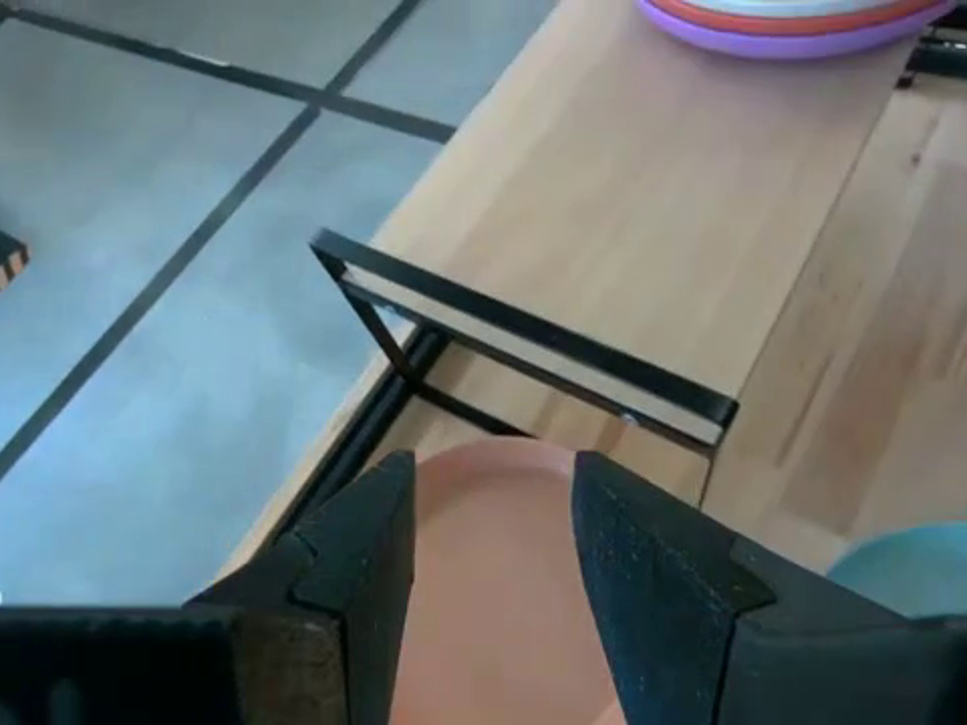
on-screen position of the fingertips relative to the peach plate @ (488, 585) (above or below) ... above
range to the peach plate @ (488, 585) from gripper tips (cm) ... 30.2
